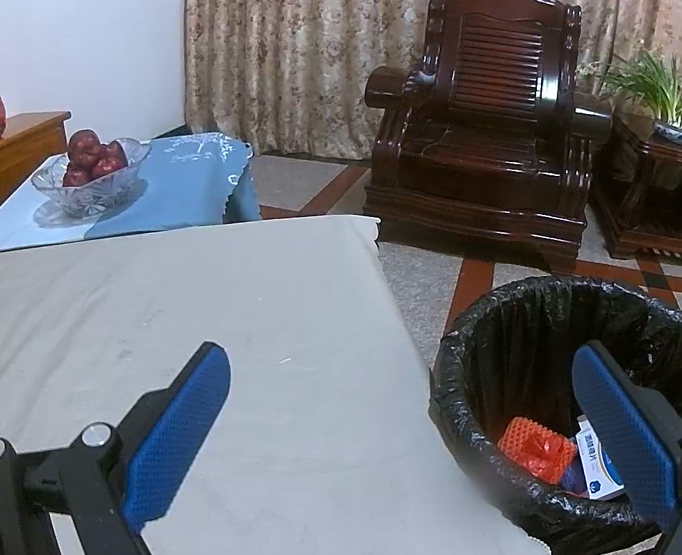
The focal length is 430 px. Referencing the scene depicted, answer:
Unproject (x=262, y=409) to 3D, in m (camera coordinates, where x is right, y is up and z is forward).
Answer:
(-0.076, -0.126, 0.389)

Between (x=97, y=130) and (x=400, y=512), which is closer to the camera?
(x=400, y=512)

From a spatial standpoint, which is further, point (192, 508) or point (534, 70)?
point (534, 70)

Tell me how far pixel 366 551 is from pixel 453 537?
0.215 feet

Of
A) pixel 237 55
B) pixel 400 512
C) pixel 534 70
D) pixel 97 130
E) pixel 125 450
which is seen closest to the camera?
pixel 125 450

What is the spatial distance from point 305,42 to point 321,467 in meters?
2.28

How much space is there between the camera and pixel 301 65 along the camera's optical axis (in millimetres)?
2170

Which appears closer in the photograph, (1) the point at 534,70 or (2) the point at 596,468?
(2) the point at 596,468

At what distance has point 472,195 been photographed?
4.525 ft

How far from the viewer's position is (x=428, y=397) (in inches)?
15.55

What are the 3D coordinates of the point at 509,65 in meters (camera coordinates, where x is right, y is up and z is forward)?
(0.727, 0.933, 1.611)

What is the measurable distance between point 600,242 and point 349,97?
1498mm

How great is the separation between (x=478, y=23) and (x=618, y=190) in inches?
38.47

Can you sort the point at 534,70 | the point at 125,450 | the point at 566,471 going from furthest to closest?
the point at 534,70 > the point at 566,471 > the point at 125,450

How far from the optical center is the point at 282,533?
0.28 m

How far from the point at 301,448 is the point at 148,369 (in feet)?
0.64

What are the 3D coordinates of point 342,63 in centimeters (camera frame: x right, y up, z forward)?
(-1.6, 114.2, 210.4)

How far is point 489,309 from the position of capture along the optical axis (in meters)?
0.45

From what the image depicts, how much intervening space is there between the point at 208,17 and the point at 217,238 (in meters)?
2.24

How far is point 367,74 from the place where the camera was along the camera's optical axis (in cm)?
210.4

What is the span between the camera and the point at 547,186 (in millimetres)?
1263

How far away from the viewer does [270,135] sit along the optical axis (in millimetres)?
2442

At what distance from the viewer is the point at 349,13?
1946mm
